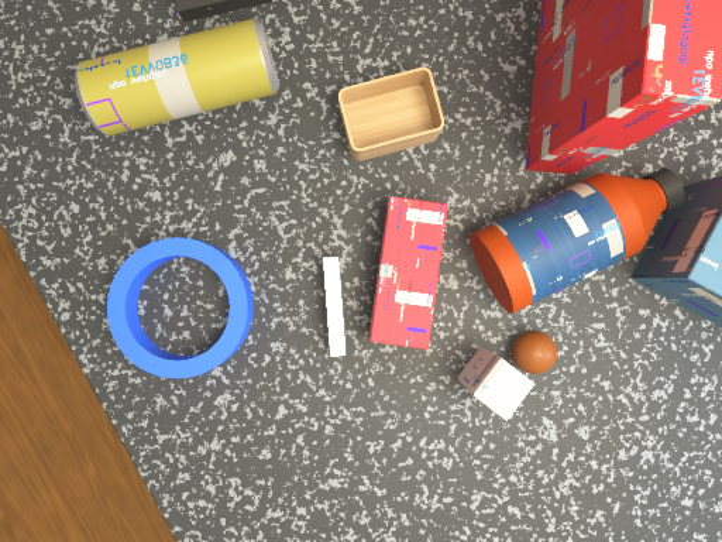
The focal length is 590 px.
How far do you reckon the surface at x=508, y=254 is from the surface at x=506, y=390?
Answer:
9 centimetres
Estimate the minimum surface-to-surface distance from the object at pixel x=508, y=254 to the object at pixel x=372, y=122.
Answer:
8 centimetres
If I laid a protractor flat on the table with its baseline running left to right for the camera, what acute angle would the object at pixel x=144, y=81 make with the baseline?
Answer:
14 deg
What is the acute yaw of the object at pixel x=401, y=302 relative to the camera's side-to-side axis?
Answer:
82 deg
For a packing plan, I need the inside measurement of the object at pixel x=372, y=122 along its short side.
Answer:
4 centimetres
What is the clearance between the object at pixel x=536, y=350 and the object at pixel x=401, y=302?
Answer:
7 centimetres
